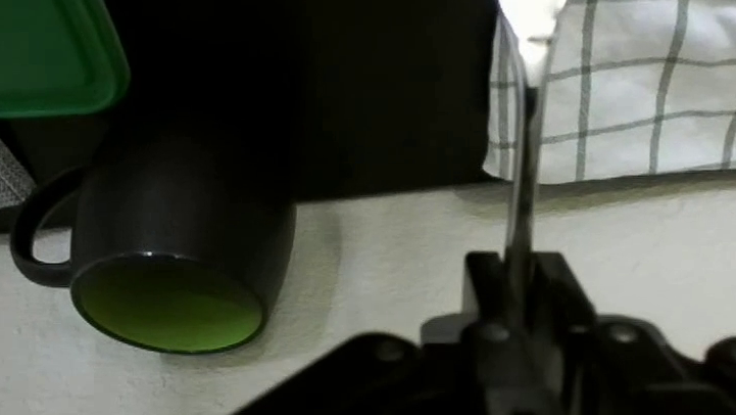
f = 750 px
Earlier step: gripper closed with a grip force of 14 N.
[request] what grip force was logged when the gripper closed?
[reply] The logged grip force was 14 N.
[request] Say whether the point at (531, 36) is located less than 10 inches from the camera that shot this. (yes/no)
[reply] yes
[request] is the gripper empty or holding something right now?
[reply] Holding something
[request] Please report the distance between the lens and the surface at (523, 67). Tell me briefly.
[reply] Somewhere near 6.4 inches.
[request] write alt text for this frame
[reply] Wrist camera view of a gripper near a dark mug, a checked cloth and a green plastic item.
[request] What distance is the dark mug at (179, 211) from the camera at? Tell me briefly.
[reply] Close to 12.6 inches.
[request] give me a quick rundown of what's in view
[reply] A black gripper is holding a thin, shiny metal item over a pale surface. A dark mug with a green interior is on the left, with part of a green plastic item above it. A white cloth with grey checks is at the top right, next to a black area.
